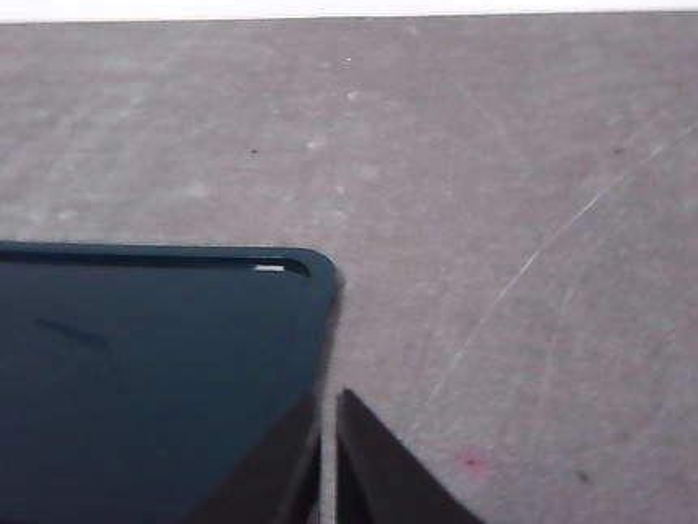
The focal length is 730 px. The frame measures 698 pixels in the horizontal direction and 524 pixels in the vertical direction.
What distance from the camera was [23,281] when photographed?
35.9cm

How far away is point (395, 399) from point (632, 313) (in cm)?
11.4

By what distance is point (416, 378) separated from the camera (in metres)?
0.296

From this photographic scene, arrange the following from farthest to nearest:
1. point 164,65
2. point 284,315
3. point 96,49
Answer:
1. point 96,49
2. point 164,65
3. point 284,315

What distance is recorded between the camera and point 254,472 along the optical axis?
9.2 cm

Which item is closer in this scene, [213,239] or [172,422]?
[172,422]

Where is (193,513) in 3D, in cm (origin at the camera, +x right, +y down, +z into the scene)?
(-1.7, 2.8, 8.2)

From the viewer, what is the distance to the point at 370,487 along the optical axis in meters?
0.088

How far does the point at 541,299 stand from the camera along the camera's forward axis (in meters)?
0.334

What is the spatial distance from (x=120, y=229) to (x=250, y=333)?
0.127 m

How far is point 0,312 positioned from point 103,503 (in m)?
0.134

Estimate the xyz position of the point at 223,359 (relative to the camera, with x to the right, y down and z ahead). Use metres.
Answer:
(-0.052, 0.040, 0.304)

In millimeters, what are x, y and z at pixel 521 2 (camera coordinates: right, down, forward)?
(159, -239, 673)

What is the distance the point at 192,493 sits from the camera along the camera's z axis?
9.81 inches

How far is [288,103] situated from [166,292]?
0.773 ft

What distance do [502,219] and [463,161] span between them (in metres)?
0.069

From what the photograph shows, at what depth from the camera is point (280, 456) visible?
3.78 inches

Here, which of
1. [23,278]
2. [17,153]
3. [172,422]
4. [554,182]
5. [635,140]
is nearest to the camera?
[172,422]

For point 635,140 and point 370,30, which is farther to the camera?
point 370,30

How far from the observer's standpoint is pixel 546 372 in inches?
11.69

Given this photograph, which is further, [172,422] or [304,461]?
[172,422]

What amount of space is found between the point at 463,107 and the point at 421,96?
0.119 feet

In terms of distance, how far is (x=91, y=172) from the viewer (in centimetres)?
45.8
